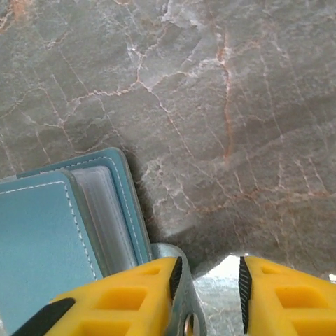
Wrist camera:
The card holder at pixel (46, 238), left or right of the fingertips, and how much?
(A) 5.7 cm to the right (B) 5.7 cm to the left
Answer: B
Along the approach direction, how far is the card holder at pixel (46, 238) past the fingertips?
Answer: 0.6 cm
